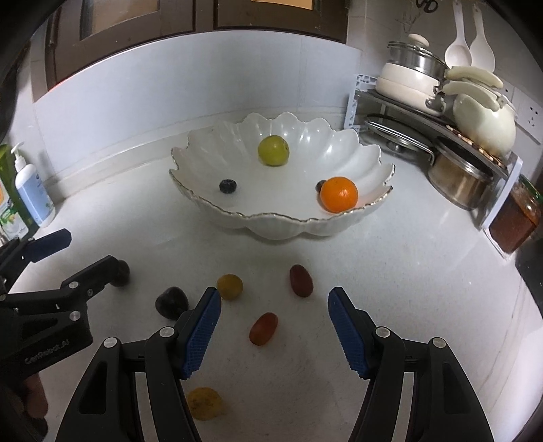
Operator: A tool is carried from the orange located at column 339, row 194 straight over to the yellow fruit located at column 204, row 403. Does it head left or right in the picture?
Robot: Left
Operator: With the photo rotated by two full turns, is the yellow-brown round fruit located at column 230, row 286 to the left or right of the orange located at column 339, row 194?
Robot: Left
